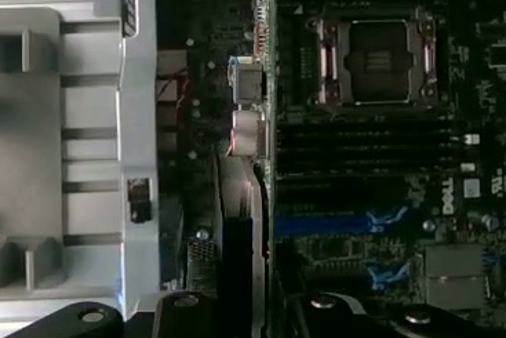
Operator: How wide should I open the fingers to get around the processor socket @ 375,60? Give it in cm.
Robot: 8.3 centimetres
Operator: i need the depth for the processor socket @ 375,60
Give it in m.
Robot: 0.392 metres
